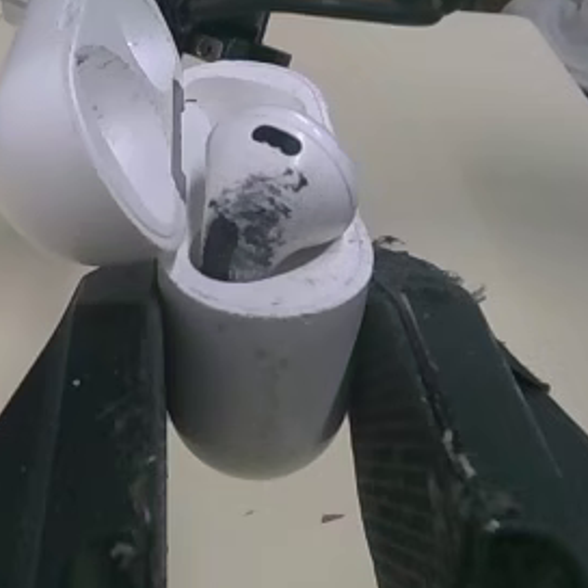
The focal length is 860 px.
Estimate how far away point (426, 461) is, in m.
0.064
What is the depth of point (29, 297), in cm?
31.5
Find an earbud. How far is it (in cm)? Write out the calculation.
Location: (282, 180)
Opposite edges: (277, 270), (282, 108)
Apparent size = sqrt((282 - 277)**2 + (270 - 108)**2) = 162 px
Real size ~ 1.5 cm
Depth = focal length * real size / apparent size = 860 * 1.5 / 162 = 8.0 cm
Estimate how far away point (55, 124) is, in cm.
7.3
